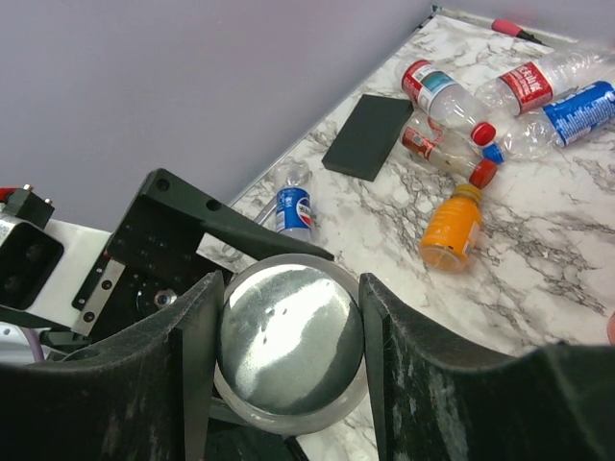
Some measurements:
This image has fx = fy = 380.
Operator: I'd like the distance from the camera to point (401, 64).
Robot: Around 73.2 cm.
Operator: From this vantage point, how far off is point (551, 429)?
Robot: Around 3.7 cm.
Operator: Report the depth value at point (552, 291).
Robot: Around 45.3 cm.
